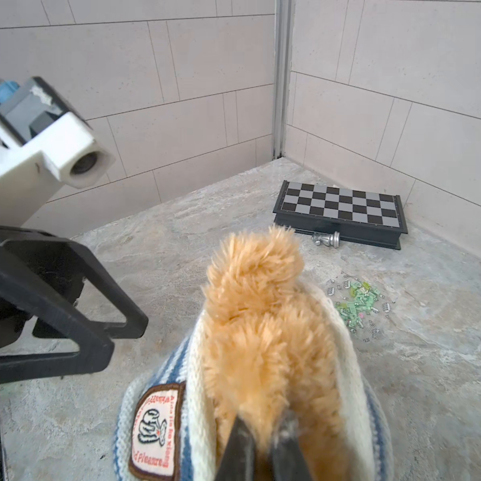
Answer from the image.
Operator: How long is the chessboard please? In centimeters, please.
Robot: 24.7 centimetres
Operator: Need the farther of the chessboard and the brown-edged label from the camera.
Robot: the chessboard
